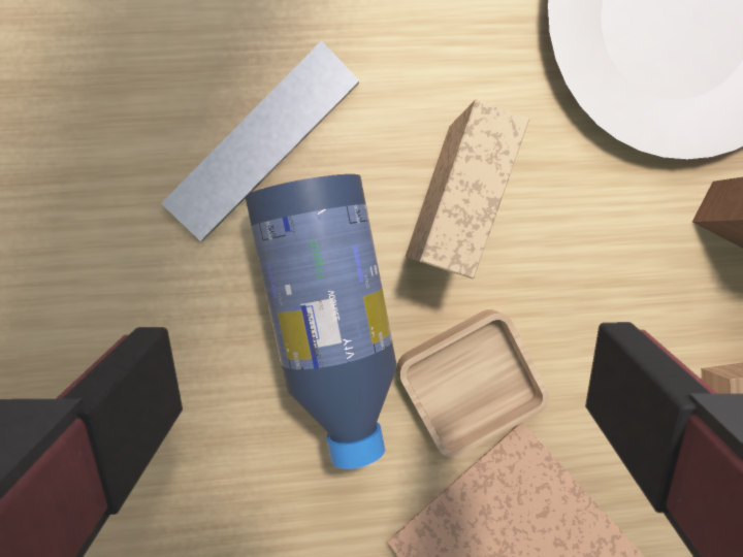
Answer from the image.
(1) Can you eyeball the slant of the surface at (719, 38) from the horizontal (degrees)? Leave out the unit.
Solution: 0
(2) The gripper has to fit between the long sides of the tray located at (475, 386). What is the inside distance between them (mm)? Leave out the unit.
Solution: 58
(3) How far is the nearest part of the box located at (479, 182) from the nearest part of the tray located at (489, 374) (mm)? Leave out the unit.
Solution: 31
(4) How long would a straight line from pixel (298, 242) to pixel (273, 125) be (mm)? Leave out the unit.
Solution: 86
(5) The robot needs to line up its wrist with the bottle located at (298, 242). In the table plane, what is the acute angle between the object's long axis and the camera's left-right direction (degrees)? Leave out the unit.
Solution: 79
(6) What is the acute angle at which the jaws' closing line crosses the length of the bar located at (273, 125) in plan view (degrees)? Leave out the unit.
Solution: 44
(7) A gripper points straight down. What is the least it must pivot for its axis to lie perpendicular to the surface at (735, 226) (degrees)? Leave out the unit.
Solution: 90
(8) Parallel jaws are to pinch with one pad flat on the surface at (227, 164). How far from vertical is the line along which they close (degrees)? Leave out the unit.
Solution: 0
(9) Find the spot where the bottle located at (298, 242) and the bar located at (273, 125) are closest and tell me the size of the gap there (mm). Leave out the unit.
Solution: 11
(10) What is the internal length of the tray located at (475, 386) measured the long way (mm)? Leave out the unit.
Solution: 65
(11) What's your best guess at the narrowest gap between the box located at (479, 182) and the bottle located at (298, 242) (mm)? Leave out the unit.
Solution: 18
